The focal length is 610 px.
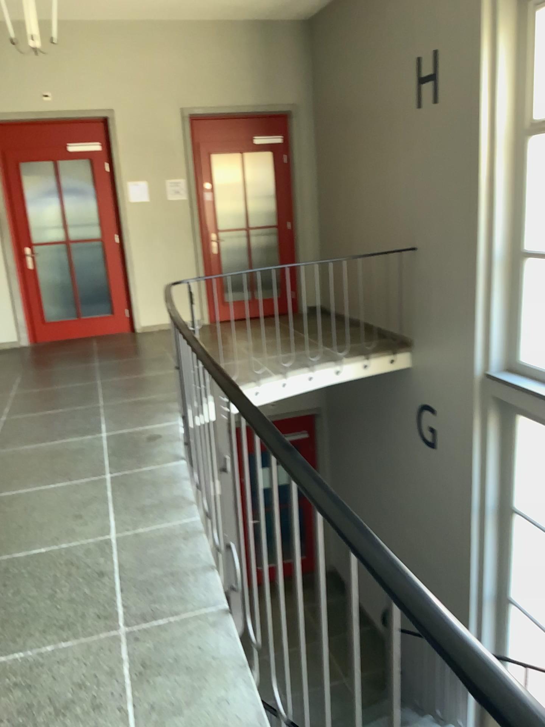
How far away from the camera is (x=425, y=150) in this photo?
16.2 feet

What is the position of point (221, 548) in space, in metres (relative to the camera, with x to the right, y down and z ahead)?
(-0.19, 0.69, 2.26)

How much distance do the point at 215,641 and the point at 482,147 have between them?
12.4ft

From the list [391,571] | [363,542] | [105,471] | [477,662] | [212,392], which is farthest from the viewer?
[105,471]

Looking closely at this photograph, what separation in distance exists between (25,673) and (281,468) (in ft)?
4.21

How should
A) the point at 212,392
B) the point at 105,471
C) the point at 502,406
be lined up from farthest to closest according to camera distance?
1. the point at 502,406
2. the point at 105,471
3. the point at 212,392

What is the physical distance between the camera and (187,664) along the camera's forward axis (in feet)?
6.40

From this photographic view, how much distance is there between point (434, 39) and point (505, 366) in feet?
8.39

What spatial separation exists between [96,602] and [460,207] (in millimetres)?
3773

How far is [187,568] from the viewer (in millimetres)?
2465

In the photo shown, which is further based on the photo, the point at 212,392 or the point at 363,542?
the point at 212,392

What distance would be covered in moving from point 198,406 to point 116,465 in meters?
1.48

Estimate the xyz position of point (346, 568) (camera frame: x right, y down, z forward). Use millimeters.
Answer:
(119, 339, 1000)

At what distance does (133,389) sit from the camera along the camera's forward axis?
4.93 metres

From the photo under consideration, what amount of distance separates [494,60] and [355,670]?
4348mm

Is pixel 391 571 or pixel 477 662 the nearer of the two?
pixel 477 662

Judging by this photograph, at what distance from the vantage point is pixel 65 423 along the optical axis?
4254 mm

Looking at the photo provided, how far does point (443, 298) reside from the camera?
195 inches

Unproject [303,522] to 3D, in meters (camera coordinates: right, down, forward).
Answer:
(0.06, 0.32, 1.22)

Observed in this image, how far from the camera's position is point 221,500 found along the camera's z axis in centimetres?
213

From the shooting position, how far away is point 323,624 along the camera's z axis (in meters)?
1.16

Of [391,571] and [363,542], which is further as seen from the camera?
[363,542]

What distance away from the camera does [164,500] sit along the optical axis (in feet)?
10.0
